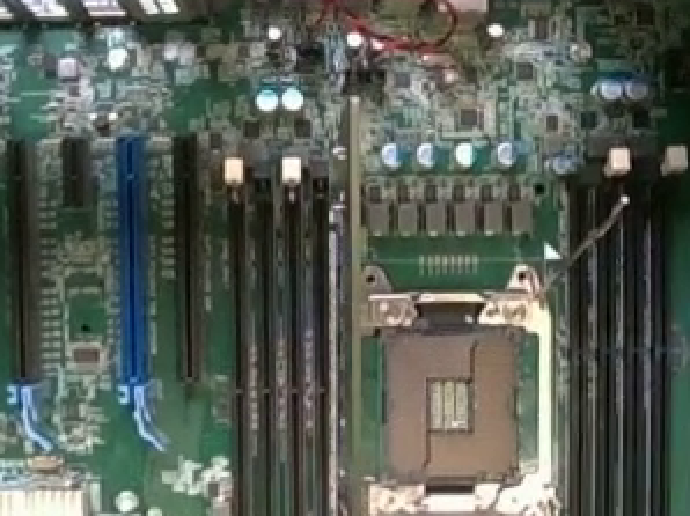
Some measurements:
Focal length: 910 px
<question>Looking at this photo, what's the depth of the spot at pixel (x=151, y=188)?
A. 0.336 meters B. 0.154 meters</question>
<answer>A.</answer>
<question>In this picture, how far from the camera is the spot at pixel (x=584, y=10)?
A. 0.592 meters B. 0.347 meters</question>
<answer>B.</answer>
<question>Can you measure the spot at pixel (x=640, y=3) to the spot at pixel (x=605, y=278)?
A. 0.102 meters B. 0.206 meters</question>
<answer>A.</answer>
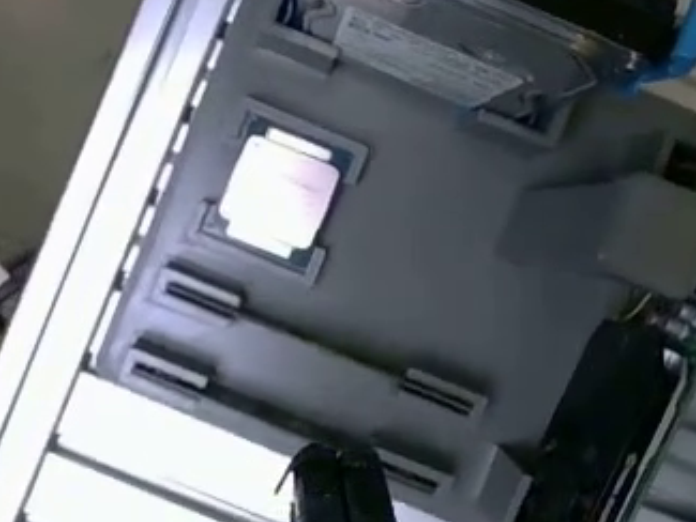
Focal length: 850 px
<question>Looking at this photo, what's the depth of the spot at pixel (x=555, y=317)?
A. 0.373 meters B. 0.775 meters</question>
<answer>A.</answer>
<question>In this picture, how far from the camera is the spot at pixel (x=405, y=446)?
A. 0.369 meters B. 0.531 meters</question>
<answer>A.</answer>
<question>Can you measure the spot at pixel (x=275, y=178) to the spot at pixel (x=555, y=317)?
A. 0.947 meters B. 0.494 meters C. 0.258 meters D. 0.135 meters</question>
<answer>D.</answer>
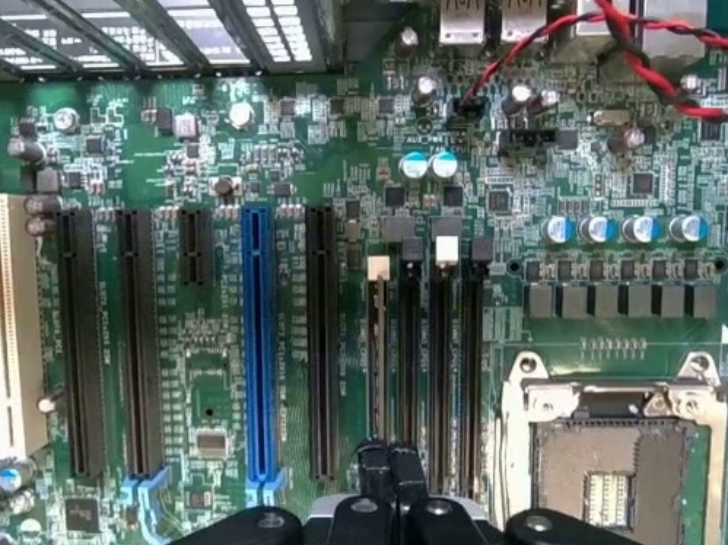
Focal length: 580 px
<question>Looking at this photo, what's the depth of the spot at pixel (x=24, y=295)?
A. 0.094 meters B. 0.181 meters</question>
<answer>B.</answer>
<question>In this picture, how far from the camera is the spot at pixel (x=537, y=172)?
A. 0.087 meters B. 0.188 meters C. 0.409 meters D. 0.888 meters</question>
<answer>B.</answer>
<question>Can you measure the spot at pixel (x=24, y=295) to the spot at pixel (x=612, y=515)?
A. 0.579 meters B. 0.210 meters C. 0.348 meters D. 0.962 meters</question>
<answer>B.</answer>
